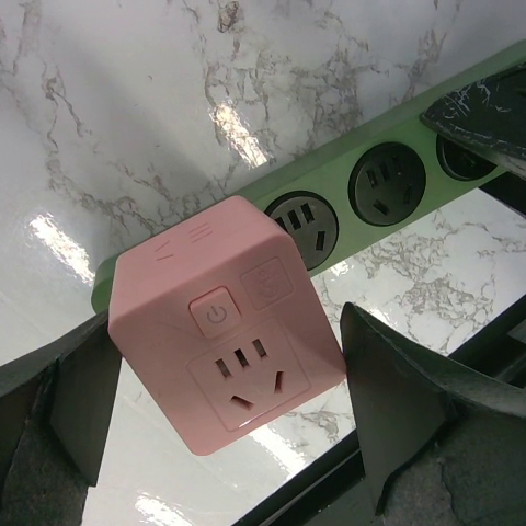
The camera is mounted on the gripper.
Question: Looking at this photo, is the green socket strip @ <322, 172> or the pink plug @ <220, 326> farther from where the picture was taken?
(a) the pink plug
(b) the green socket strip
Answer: (b)

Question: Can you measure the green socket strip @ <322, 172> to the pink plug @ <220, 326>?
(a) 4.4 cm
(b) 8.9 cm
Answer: (b)

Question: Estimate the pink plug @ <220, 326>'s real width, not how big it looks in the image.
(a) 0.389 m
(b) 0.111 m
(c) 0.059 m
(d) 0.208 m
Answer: (c)

